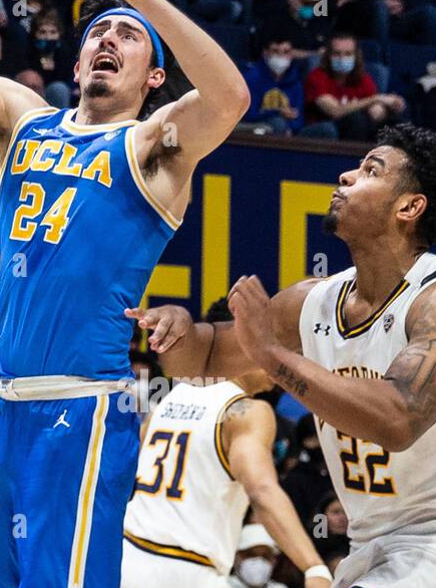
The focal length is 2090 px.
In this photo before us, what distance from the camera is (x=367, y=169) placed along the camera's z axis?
5315 millimetres

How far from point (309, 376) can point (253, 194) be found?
1003 centimetres

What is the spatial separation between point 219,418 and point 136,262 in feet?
8.11

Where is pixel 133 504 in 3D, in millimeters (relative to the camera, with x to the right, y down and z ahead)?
(-315, 784, 7787)

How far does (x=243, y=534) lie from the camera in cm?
1169

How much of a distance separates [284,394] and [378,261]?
28.8 feet

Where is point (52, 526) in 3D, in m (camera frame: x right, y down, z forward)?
(-0.41, 0.57, 5.14)

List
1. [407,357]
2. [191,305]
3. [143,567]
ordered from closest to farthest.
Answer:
1. [407,357]
2. [143,567]
3. [191,305]

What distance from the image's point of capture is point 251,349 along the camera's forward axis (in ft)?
15.4

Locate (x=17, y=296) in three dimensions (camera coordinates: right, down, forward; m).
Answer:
(-0.51, 0.01, 5.35)

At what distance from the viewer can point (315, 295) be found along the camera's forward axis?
5.36m

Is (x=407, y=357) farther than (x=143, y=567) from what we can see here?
No

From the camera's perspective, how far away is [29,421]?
5.24 m

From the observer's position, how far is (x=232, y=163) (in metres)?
14.5

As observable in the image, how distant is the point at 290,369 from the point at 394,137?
1006 millimetres

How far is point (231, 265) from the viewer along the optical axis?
14494mm

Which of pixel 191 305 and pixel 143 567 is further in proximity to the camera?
pixel 191 305

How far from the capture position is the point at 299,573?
1184cm

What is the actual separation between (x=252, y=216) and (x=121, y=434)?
9.34 metres

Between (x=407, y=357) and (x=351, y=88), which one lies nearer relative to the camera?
(x=407, y=357)

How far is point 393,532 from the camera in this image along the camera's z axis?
5119mm

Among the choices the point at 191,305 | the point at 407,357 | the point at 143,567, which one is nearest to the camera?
the point at 407,357

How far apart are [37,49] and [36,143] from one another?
9.09m
